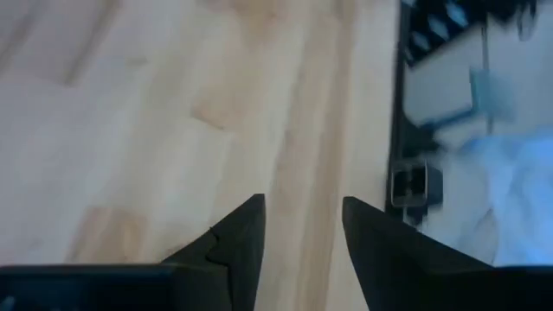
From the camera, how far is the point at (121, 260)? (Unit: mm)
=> 199
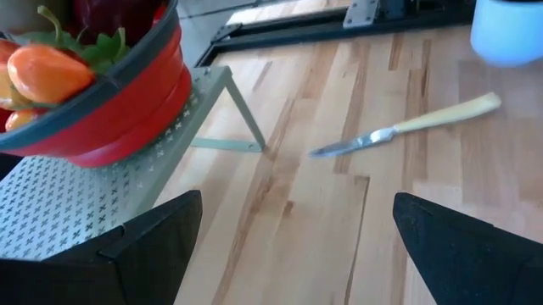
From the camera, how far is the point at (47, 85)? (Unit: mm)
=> 148
